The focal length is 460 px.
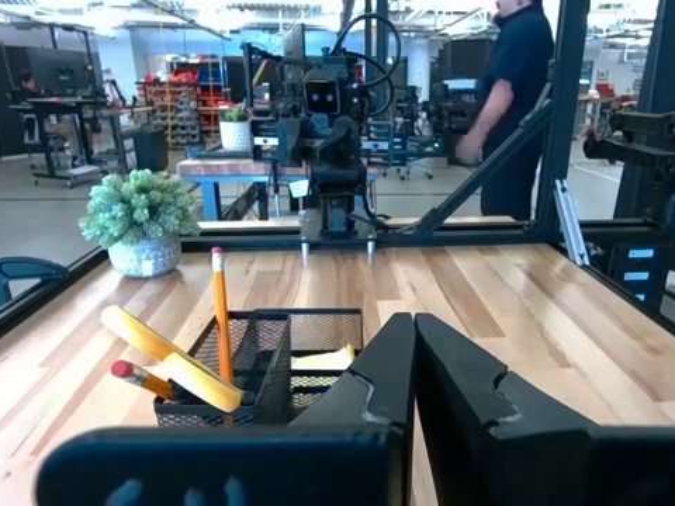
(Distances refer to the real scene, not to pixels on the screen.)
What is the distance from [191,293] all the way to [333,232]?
0.258 m

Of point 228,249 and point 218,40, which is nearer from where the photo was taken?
point 228,249

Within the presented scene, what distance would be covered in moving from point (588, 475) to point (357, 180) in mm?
723

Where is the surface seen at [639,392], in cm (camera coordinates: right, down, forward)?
(27.2, 12.6, 38.2)

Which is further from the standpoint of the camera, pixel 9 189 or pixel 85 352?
pixel 9 189

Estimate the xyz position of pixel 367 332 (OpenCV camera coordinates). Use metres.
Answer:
(0.035, 0.088, 0.506)

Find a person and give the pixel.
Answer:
(509, 86)

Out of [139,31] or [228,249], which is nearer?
[228,249]

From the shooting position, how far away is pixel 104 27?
4656mm

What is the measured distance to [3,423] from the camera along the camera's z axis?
39.0 centimetres

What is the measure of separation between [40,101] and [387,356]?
5.613 meters

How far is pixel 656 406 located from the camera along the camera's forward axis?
14.31 inches

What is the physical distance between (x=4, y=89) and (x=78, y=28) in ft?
3.425

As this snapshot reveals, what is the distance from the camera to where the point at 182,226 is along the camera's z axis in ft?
2.148

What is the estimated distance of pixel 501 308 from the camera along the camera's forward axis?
546 mm

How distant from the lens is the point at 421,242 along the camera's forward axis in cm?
77.7

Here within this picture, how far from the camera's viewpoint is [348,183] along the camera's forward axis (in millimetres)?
748

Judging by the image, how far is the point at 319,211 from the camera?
0.852 meters
